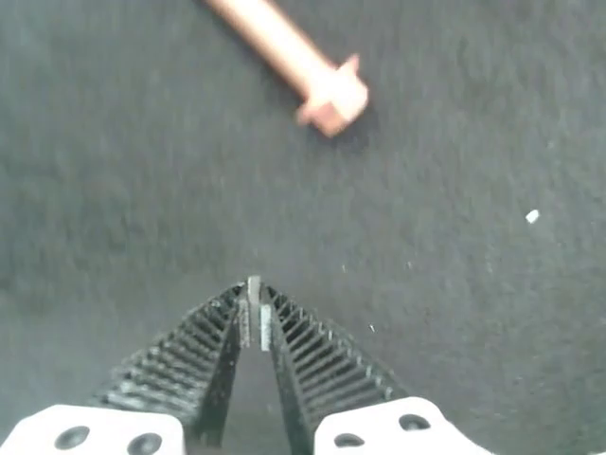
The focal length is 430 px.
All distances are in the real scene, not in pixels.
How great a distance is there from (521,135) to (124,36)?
0.11 m

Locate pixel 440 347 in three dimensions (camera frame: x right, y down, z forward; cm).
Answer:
(5.1, 4.4, 15.1)

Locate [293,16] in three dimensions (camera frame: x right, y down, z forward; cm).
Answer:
(0.0, -5.1, 11.0)

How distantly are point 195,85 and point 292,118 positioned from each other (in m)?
0.03

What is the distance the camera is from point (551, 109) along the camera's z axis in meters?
0.12

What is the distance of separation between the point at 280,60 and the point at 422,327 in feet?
0.32

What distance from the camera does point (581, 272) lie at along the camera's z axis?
13.8 centimetres

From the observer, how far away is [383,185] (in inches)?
5.05

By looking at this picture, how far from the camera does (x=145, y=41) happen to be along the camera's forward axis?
0.12 m

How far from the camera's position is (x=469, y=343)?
150 mm

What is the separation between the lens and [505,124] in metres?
0.12

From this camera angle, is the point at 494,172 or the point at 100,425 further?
the point at 494,172

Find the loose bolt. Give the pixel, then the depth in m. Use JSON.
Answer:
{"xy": [316, 90], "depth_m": 0.110}

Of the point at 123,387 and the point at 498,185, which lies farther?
the point at 498,185

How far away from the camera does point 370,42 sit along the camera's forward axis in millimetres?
112

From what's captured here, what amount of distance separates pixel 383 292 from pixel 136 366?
0.08m

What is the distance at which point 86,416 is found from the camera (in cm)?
7.5
